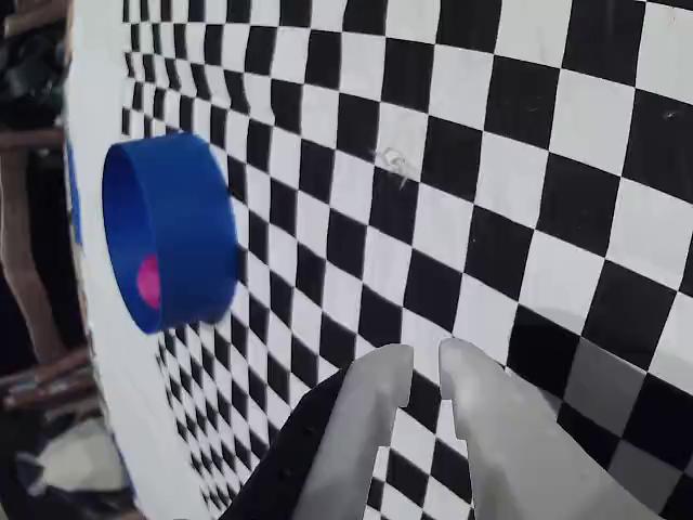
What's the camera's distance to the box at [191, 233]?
0.248 m

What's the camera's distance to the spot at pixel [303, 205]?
0.214 m

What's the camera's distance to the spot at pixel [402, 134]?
0.169 m

